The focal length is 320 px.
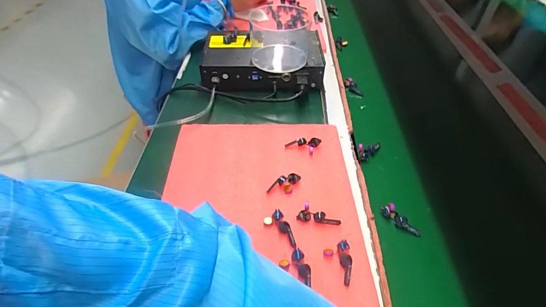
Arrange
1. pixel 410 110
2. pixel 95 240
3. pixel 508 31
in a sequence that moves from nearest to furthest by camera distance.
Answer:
pixel 95 240 → pixel 410 110 → pixel 508 31

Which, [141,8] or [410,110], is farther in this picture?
[410,110]

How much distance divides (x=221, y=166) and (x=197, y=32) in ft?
1.293

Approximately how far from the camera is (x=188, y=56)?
737 mm

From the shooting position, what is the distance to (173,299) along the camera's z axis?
232 mm

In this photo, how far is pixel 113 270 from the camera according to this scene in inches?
9.02

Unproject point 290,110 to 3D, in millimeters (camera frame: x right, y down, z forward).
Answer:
(33, -81, 600)

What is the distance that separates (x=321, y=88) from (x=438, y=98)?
0.865 meters

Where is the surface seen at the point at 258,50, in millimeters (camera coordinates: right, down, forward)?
(-29, -204, 638)

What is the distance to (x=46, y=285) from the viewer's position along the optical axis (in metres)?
0.206

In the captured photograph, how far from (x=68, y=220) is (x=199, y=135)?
33.0 cm

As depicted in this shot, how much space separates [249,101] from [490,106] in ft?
3.367

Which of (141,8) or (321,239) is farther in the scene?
(141,8)

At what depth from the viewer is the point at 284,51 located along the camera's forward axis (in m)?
0.635

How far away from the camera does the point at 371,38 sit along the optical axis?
1280mm

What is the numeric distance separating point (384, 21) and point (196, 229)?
1.221 m

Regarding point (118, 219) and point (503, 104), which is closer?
point (118, 219)

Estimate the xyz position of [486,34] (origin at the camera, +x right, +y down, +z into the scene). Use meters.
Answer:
(1.051, -0.589, 1.595)

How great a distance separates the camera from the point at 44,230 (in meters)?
0.204

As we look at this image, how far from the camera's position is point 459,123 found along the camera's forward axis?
4.105 feet

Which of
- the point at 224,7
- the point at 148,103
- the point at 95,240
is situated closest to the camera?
the point at 95,240

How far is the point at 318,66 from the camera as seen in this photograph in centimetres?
60.4

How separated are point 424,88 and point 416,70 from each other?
0.263 ft
